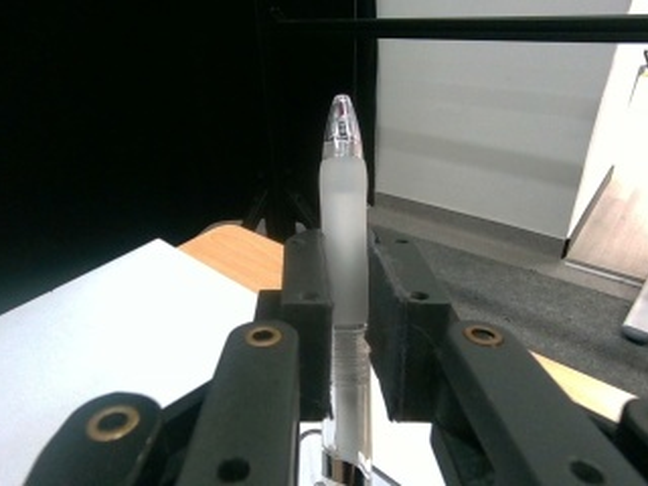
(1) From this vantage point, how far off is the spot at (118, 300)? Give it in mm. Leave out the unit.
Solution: 403
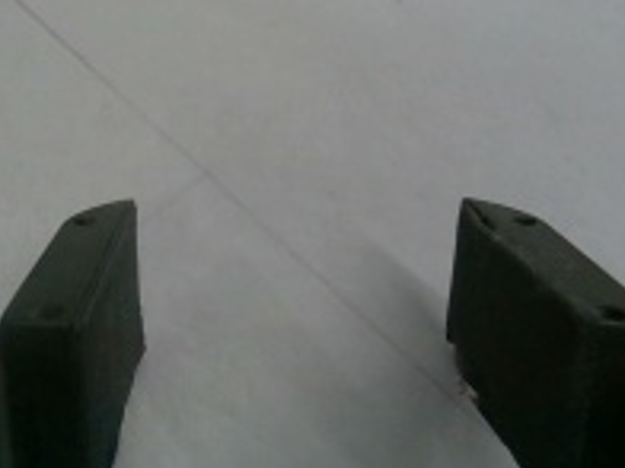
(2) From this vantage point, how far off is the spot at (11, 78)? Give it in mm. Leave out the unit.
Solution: 134
